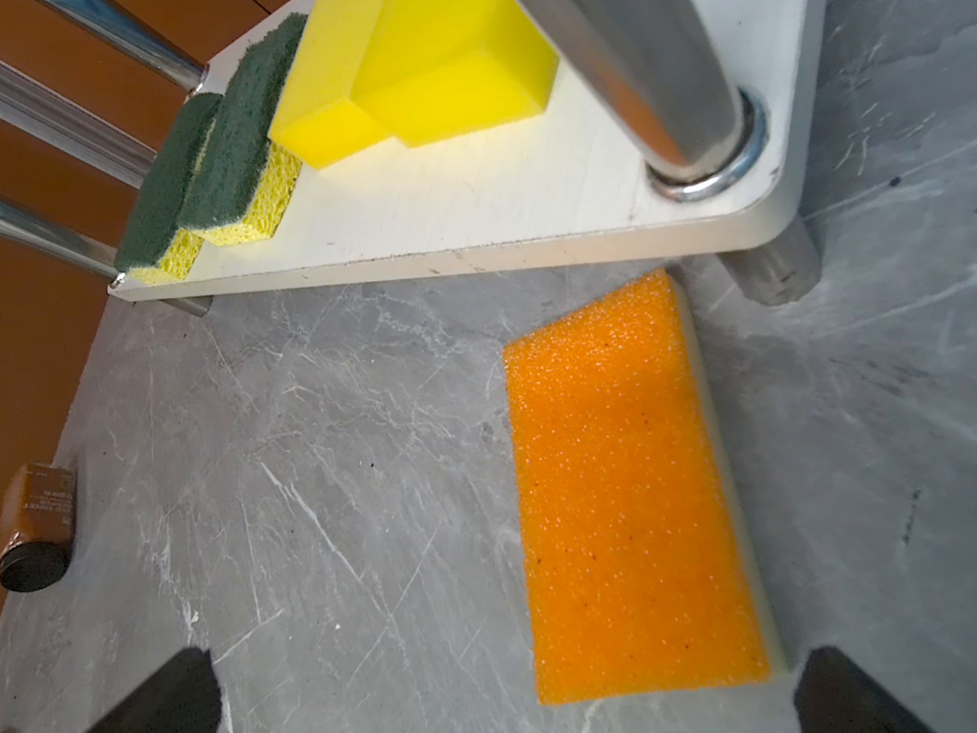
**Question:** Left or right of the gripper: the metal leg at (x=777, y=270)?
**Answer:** right

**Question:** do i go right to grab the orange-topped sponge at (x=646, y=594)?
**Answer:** yes

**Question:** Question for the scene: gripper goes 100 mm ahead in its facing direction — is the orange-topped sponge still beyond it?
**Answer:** no

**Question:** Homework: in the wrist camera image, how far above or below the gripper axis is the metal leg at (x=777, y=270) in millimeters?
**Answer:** 31 mm up

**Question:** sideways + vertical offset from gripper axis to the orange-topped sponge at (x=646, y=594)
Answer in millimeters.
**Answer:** 38 mm right, 43 mm down

